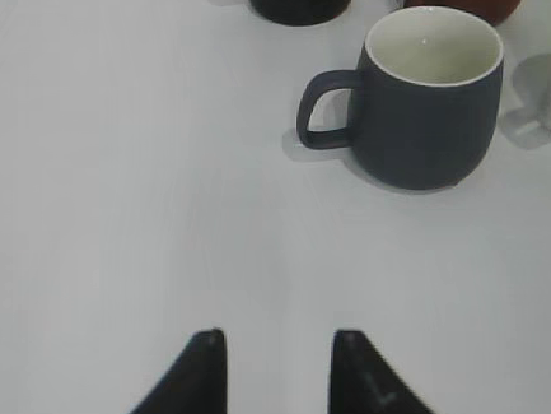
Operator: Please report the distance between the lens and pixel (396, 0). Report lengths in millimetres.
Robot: 547
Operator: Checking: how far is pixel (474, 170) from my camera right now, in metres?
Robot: 0.389
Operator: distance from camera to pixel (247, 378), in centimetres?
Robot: 30.6
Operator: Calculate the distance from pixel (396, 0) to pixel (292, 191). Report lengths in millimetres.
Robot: 248
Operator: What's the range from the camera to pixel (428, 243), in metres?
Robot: 0.361
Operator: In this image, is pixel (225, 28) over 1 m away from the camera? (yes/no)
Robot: no
